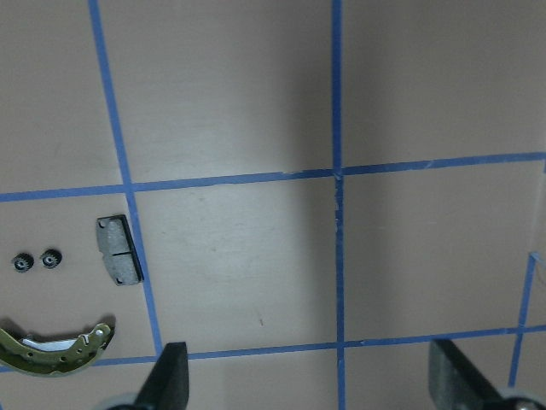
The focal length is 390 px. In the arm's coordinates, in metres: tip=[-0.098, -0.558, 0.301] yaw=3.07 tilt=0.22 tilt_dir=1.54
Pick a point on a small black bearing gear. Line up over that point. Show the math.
Small black bearing gear: at (23, 260)
Where the gripper would land: (283, 170)
Offset right in the image ≈ -0.310 m
Offset up in the image ≈ -0.103 m
Image right, in the arm's axes = (cos(yaw), sin(yaw)) = (cos(3.07), sin(3.07)) = (-0.997, 0.072)
Image up, in the arm's axes = (-sin(yaw), cos(yaw)) = (-0.072, -0.997)
Move = offset right × image right + offset up × image up = -0.310 × (-0.997, 0.072) + (-0.103) × (-0.072, -0.997) = (0.316, 0.080) m
Goal = tip + move = (-0.098, -0.558) + (0.316, 0.080) = (0.218, -0.478) m
Length of the move = √(0.316² + 0.080²) = 0.326 m
Lined up before moving (within 0.02 m)? 0.326 ≥ 0.02, so no
